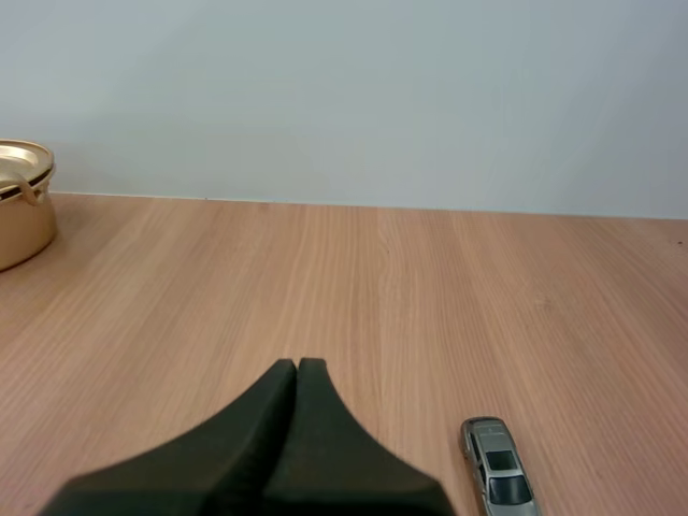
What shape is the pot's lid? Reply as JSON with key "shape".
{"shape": "round"}
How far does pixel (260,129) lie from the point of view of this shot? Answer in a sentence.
From the look of it, pixel (260,129) is 442 millimetres from the camera.
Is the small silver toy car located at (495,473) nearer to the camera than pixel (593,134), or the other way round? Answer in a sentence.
Comparing pixel (593,134) with the small silver toy car located at (495,473), the nearer to the camera is the small silver toy car located at (495,473).
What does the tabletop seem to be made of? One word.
Wood
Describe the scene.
A wooden table with a light wood grain stands against a pale, plain wall. A small silver toy car sits toward the lower right, and part of a gold-colored lidded pot shows at the left edge. The dark gripper fingers are visible at the bottom.
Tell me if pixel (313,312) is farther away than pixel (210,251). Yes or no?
no
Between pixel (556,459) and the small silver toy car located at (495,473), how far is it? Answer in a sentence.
The real-world distance between the small silver toy car located at (495,473) and pixel (556,459) is approximately 54 millimetres.
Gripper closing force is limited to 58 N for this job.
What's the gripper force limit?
The gripper force limit is 58 N.
